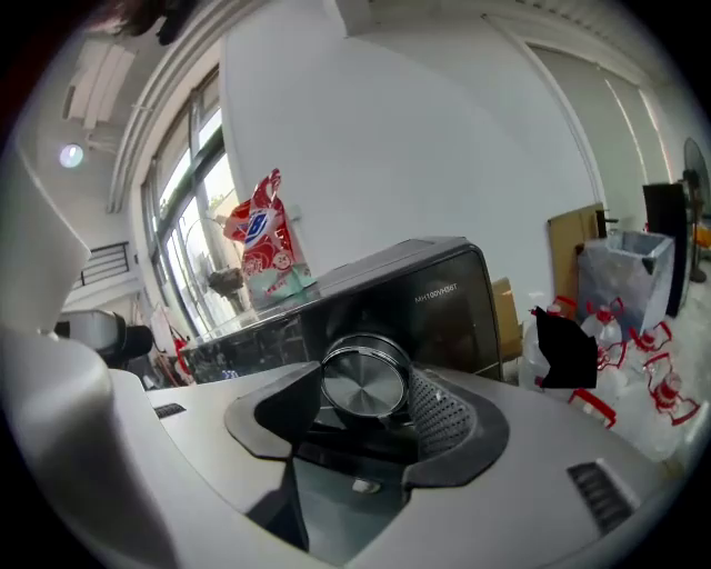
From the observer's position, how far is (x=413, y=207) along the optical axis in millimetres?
764

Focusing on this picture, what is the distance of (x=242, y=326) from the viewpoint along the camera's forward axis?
0.15 meters

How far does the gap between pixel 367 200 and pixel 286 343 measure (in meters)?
0.83

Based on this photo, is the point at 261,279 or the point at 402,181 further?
the point at 402,181

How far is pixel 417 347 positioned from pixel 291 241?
0.28 m

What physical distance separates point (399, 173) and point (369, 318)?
855 mm

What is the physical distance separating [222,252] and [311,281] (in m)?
1.89

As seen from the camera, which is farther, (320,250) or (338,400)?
(320,250)

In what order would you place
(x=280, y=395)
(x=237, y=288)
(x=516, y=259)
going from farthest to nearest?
1. (x=237, y=288)
2. (x=516, y=259)
3. (x=280, y=395)

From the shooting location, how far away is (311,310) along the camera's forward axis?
0.12m

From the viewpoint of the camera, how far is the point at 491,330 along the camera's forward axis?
0.335 feet

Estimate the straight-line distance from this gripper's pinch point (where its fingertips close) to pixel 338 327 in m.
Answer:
0.03

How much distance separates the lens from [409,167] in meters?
0.71

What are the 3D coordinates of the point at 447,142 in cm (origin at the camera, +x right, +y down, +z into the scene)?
(42.0, -69.9, 63.4)

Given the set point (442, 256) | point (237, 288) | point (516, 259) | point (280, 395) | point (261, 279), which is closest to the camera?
point (280, 395)

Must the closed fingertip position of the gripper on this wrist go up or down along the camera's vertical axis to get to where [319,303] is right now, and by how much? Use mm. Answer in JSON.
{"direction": "up", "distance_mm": 38}

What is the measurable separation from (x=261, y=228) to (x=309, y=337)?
0.28 meters

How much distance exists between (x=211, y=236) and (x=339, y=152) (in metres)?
1.78

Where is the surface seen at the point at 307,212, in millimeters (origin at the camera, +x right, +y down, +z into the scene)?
(-311, -402, 885)

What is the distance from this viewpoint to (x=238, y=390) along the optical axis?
6.3cm

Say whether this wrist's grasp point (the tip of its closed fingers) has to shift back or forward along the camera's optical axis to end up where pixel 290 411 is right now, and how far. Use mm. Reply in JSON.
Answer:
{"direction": "back", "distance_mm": 32}

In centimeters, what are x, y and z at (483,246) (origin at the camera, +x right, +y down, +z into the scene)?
(61.6, -19.2, 73.6)

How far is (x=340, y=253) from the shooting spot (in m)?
0.91

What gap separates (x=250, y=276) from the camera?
0.28 meters

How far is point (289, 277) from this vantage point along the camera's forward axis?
0.962 feet

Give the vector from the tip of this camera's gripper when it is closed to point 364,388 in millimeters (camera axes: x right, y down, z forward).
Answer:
(9, 26, 9)

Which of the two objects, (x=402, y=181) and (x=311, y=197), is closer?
(x=402, y=181)
